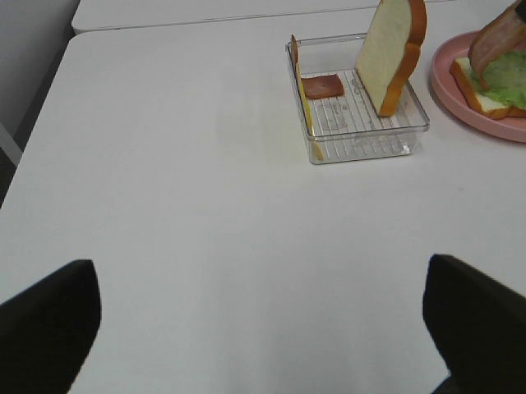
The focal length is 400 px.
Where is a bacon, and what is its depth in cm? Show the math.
Pixel: (505, 32)
Endpoints: (482, 29), (510, 50)
Apparent size = sqrt((510 - 482)**2 + (50 - 29)**2) = 35 px
Real size ~ 4.2 cm
Distance from the camera = focal length * real size / apparent size = 400 * 4.2 / 35 = 48.0 cm
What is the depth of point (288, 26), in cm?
66.5
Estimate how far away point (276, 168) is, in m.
0.47
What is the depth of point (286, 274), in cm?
38.2
